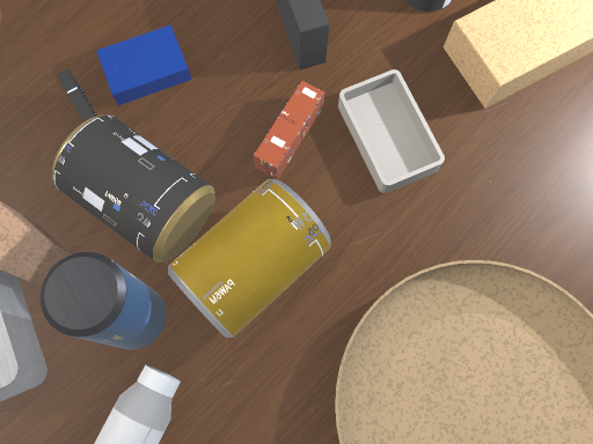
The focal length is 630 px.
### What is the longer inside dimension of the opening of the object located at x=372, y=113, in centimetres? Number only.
9

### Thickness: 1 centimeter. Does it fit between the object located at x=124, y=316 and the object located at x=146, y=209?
Yes.

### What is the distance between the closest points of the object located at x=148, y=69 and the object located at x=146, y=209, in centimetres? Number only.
3

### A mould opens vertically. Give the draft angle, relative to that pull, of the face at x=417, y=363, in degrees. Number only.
90

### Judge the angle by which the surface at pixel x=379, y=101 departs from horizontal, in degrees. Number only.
0

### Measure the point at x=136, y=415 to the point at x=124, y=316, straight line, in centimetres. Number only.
10

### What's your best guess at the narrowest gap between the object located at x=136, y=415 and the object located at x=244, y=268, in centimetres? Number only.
5

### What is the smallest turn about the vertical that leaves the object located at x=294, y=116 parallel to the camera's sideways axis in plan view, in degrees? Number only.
60

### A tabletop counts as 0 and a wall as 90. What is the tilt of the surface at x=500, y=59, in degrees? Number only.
0

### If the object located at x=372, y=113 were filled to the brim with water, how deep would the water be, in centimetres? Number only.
2

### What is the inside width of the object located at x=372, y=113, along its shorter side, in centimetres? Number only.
5

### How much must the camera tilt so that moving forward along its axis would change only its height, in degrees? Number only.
15

